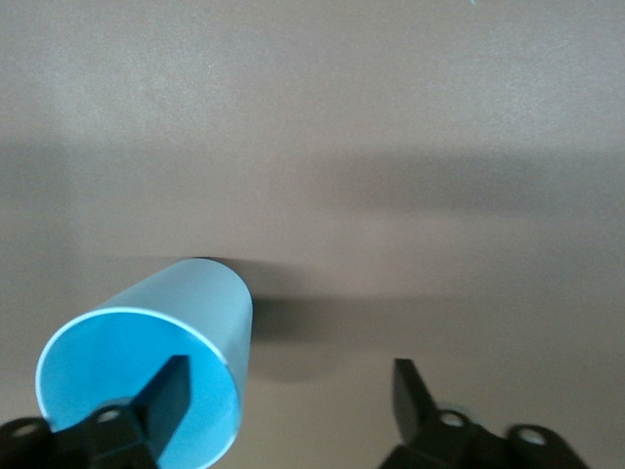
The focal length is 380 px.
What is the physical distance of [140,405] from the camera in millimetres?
118

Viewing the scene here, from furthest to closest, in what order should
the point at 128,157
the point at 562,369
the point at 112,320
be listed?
the point at 562,369, the point at 128,157, the point at 112,320

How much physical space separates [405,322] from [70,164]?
0.204 metres

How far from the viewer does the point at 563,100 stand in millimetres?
185

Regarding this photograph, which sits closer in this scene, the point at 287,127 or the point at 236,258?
the point at 287,127

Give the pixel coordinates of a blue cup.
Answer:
(146, 376)

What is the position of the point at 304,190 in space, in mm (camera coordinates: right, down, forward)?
(-6, -26, 201)

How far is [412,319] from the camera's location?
0.220 m

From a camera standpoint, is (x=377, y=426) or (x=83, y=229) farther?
(x=377, y=426)

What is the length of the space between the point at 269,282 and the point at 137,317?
71mm

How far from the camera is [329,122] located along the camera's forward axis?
7.50 inches

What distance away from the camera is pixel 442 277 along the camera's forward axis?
0.213m

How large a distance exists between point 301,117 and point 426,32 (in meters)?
0.071

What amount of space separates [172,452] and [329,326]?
0.102 m

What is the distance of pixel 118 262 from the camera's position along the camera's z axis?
21.4 cm

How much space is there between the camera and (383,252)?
0.209 metres

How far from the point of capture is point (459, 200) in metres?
0.200

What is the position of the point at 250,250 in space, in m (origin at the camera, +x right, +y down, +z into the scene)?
(-0.036, 0.007, 0.211)
